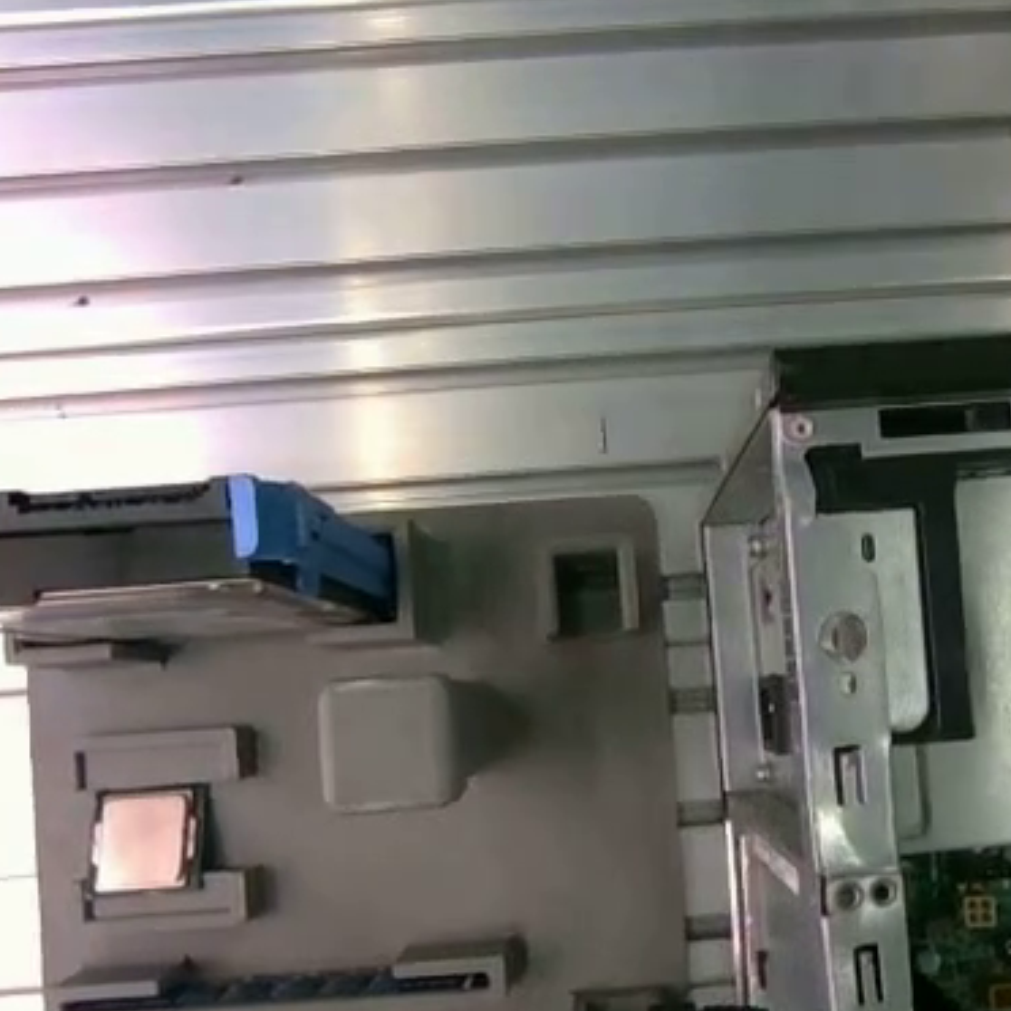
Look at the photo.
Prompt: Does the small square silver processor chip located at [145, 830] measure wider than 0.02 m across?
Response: yes

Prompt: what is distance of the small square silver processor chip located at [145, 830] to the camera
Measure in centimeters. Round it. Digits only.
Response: 36

